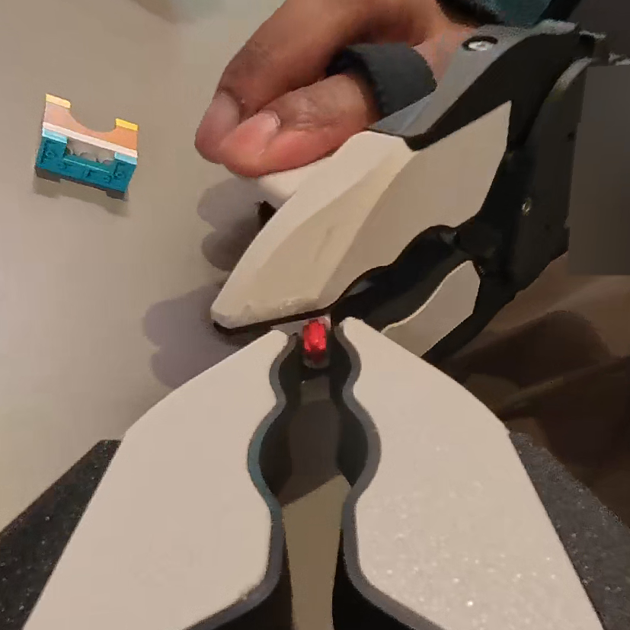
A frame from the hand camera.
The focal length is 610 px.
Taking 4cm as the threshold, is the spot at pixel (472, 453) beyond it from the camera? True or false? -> True
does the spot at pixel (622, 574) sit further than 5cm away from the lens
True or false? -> True
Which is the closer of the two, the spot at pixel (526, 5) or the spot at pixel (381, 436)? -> The spot at pixel (381, 436)
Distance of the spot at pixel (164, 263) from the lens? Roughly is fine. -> Roughly 23cm
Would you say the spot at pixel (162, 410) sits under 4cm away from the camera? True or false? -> False
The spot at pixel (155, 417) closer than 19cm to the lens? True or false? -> True
